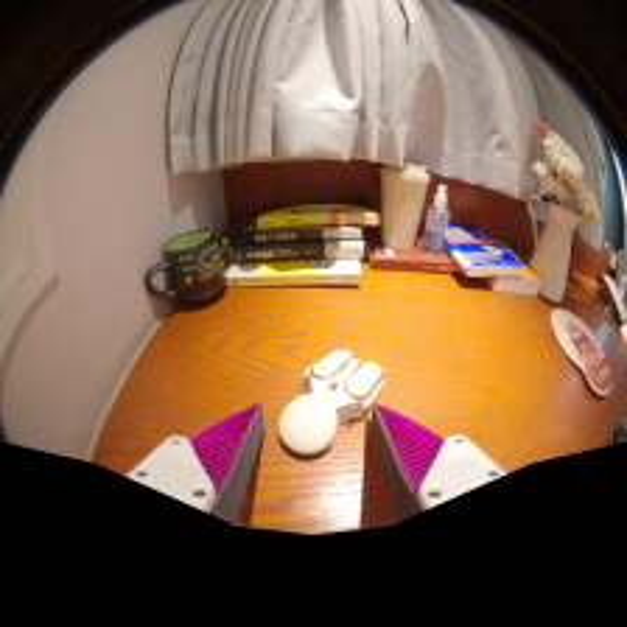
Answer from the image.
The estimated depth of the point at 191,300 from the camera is 32 cm.
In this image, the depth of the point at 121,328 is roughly 23 cm.
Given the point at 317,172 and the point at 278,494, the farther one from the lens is the point at 317,172.
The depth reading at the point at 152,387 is 22 cm.
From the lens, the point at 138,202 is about 24 cm away.
